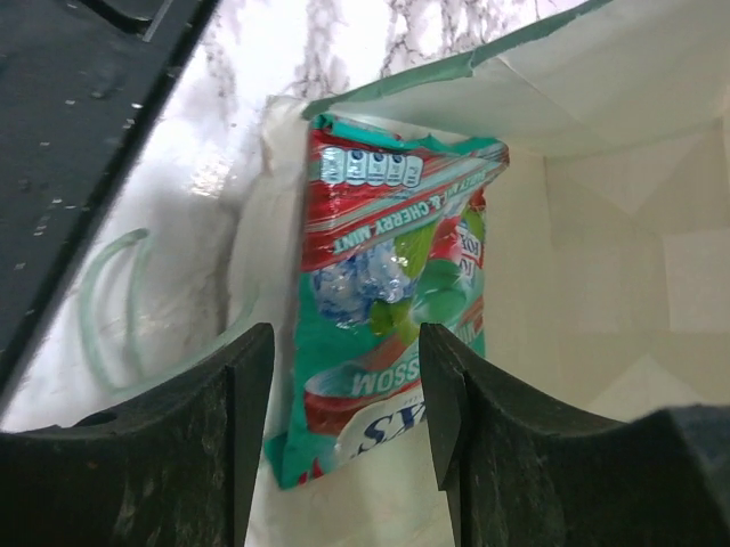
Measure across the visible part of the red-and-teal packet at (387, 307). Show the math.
Actual span: about 12.7 cm
Edge pixels: (367, 451), (412, 140)
Apparent span = sqrt((412 - 367)^2 + (451 - 140)^2) = 314 px
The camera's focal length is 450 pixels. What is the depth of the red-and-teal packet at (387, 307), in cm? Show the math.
Distance = focal length * actual span / apparent span = 450 * 12.7 / 314 = 18.2 cm
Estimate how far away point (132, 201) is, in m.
0.166
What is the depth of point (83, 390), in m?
0.151
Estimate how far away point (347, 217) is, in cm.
15.3
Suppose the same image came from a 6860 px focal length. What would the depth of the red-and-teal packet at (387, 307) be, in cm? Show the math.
Distance = focal length * actual span / apparent span = 6860 * 12.7 / 314 = 277.5 cm
